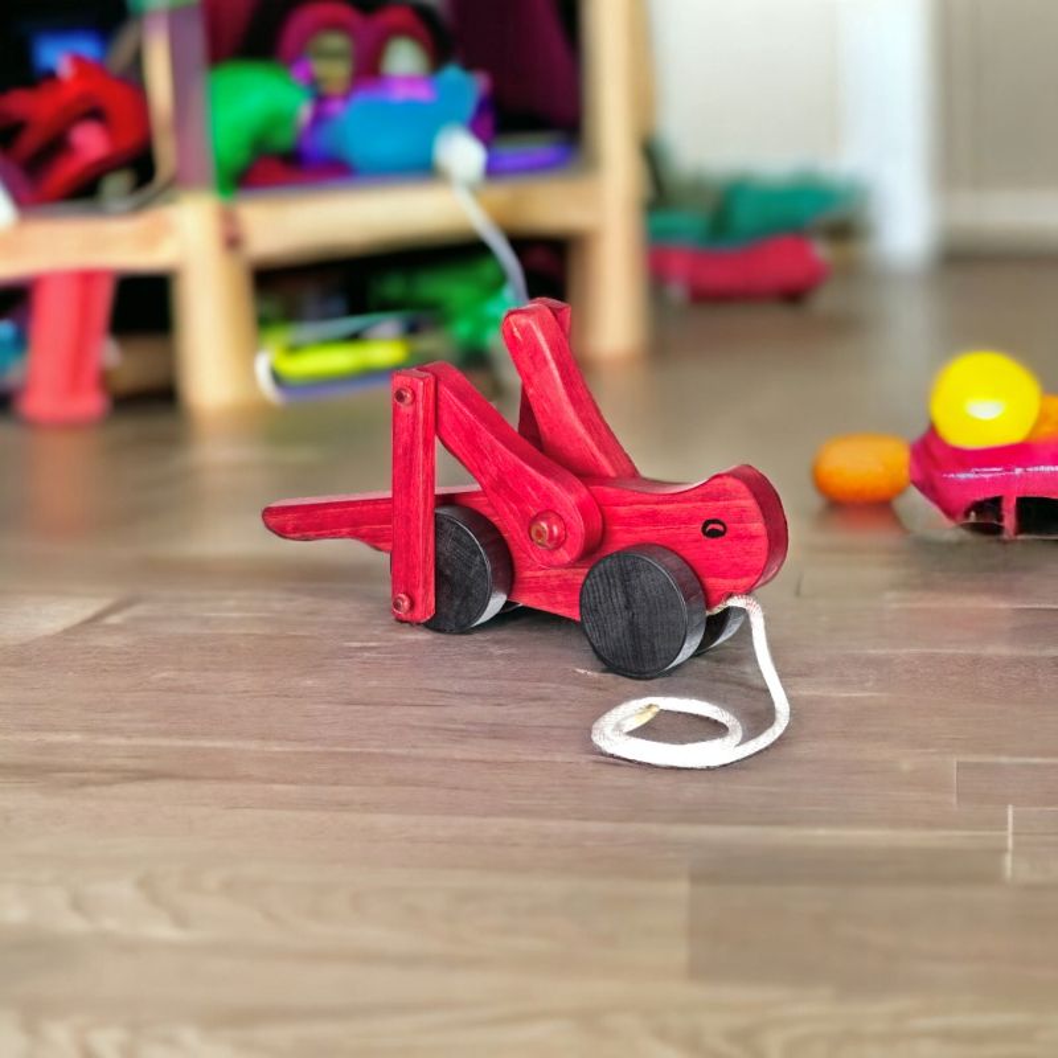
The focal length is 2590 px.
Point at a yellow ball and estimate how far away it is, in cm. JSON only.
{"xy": [984, 401], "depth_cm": 138.1}
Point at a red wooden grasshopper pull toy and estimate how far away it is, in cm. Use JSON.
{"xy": [550, 513], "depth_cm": 121.7}
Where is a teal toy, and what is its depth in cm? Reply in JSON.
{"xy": [400, 122], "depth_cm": 196.9}
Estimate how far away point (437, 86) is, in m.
1.971
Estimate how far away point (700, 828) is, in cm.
106.9
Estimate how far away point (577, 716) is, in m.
1.167
